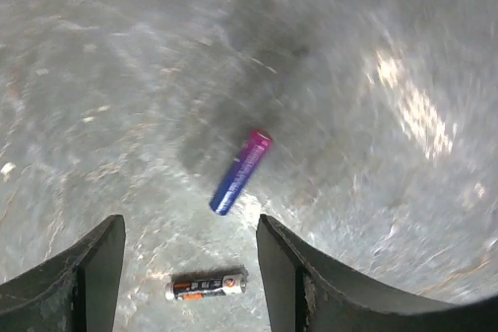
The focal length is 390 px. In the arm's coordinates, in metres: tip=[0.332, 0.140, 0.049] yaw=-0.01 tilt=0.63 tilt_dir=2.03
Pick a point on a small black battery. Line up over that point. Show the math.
Small black battery: at (226, 285)
Going straight down, the gripper lands at: (214, 191)
Gap right in the picture ≈ 0.008 m
Gap up in the picture ≈ -0.049 m
Picture right, in the arm's axes = (cos(yaw), sin(yaw)) = (cos(-0.01), sin(-0.01)) = (1.000, -0.010)
Picture up, in the arm's axes = (-sin(yaw), cos(yaw)) = (0.010, 1.000)
Move = gap right · picture right + gap up · picture up = 0.008 · (1.000, -0.010) + (-0.049) · (0.010, 1.000) = (0.008, -0.049) m
Goal = tip + move = (0.332, 0.140) + (0.008, -0.049) = (0.340, 0.091) m
Length of the move = √(0.008² + (-0.049)²) = 0.050 m
Lined up already (within 0.02 m)? 0.050 ≥ 0.02, so no
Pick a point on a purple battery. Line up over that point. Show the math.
Purple battery: at (257, 145)
Going straight down, the gripper lands at: (214, 191)
Gap right in the picture ≈ 0.020 m
Gap up in the picture ≈ 0.024 m
Picture right, in the arm's axes = (cos(yaw), sin(yaw)) = (cos(-0.01), sin(-0.01)) = (1.000, -0.010)
Picture up, in the arm's axes = (-sin(yaw), cos(yaw)) = (0.010, 1.000)
Move = gap right · picture right + gap up · picture up = 0.020 · (1.000, -0.010) + 0.024 · (0.010, 1.000) = (0.020, 0.024) m
Goal = tip + move = (0.332, 0.140) + (0.020, 0.024) = (0.352, 0.164) m
Length of the move = √(0.020² + 0.024²) = 0.031 m
Lined up already (within 0.02 m)? 0.031 ≥ 0.02, so no
